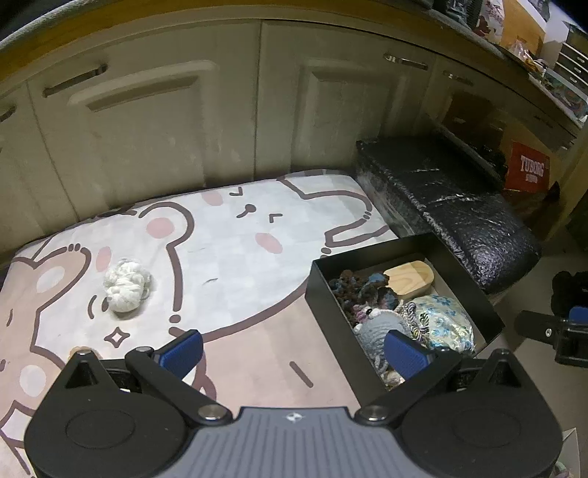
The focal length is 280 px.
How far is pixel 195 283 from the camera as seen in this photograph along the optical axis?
0.351 metres

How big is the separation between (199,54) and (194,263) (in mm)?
290

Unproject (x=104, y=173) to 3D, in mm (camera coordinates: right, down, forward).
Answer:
(-316, -170, 331)

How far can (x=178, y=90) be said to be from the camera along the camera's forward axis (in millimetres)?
284

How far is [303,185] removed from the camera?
19.12 inches

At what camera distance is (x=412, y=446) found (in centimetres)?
4.9

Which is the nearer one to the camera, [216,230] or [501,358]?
[501,358]

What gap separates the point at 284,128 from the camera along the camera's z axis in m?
0.398

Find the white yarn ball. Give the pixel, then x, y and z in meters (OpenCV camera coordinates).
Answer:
[124,285], at (-0.220, 0.003, 0.290)

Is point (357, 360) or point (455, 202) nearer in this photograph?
point (357, 360)

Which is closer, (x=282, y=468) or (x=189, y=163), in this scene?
(x=282, y=468)

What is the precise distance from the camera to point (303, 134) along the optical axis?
16.43 inches

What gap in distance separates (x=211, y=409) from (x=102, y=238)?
0.430 m

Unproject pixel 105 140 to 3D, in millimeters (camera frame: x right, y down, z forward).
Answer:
(-291, -205, 290)

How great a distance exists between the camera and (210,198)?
17.34 inches

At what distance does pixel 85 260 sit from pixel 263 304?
0.291 m

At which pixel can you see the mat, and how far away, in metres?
(228, 257), 0.385 metres

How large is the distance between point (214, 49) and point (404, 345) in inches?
15.12

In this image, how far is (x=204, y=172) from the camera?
418 millimetres
